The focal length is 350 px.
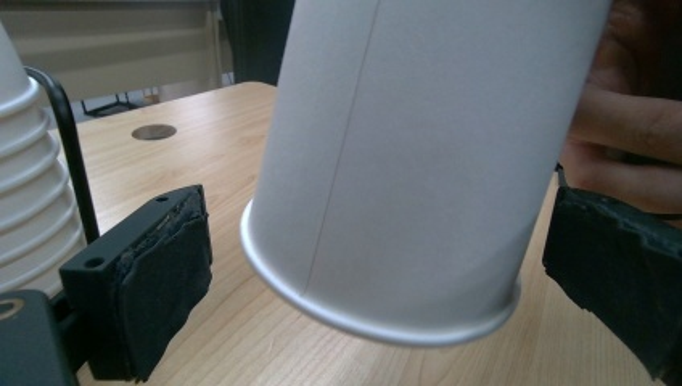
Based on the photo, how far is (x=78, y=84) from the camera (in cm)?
131.7

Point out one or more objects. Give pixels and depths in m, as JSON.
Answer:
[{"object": "smooth matt paper cup", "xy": [417, 161], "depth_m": 0.076}]

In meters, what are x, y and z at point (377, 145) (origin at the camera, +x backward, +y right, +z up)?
(-0.076, 0.008, 0.010)

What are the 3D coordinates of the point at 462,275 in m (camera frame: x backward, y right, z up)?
(-0.085, 0.030, -0.020)

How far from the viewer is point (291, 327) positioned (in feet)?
0.685

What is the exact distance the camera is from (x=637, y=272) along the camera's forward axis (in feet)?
0.224

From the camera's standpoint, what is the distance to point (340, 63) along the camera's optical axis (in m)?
0.075

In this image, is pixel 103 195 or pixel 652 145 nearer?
pixel 652 145

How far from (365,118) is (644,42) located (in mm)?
133

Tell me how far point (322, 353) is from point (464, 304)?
0.131m

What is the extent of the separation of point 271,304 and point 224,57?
1.643m

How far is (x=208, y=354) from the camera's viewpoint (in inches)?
7.46

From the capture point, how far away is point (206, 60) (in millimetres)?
1598

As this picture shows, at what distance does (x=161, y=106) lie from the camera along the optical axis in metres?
0.489

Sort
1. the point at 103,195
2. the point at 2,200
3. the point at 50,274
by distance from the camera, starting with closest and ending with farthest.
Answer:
the point at 2,200 → the point at 50,274 → the point at 103,195

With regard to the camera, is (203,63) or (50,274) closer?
(50,274)

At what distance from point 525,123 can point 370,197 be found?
0.037 m

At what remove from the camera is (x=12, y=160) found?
0.140 meters
